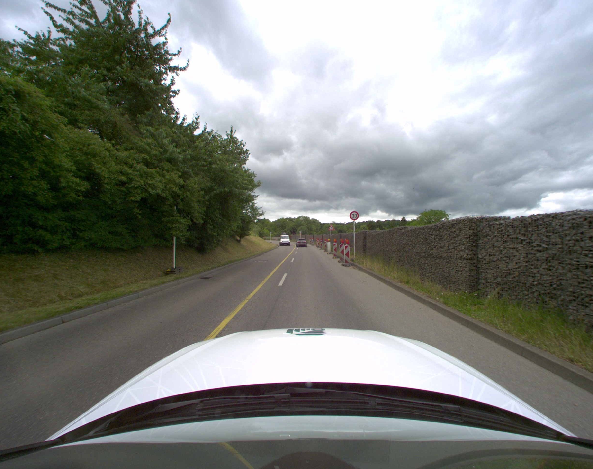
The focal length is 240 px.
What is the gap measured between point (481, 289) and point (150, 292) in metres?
8.77

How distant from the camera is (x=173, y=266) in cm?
1062

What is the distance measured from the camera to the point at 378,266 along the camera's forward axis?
10.3 metres

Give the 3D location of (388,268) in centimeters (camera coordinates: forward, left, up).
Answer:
(996, -395, -143)

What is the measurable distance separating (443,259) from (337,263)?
859cm

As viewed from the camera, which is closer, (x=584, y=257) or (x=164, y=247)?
(x=584, y=257)

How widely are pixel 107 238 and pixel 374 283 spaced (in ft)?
31.0

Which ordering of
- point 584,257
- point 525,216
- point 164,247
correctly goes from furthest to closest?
point 164,247 → point 525,216 → point 584,257

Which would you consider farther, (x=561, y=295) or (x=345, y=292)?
(x=345, y=292)

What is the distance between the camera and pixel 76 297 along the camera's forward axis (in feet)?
20.5

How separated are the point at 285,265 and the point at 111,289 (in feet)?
29.2

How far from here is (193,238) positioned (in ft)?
45.3

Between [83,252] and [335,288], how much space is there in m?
8.44

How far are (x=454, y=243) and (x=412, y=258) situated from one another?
241 centimetres

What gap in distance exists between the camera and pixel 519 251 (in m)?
4.43

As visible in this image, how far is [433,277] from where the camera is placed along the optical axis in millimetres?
7029

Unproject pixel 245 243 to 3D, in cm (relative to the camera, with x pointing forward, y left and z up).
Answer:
(3120, 664, -119)

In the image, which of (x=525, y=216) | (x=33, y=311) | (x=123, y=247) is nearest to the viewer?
(x=525, y=216)

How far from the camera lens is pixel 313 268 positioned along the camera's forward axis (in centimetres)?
1267

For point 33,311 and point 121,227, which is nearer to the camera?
point 33,311

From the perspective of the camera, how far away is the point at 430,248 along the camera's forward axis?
7.24 m

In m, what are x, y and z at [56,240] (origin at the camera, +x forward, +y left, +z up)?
(6.95, 6.88, -0.17)

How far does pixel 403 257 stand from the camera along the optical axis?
9180 mm
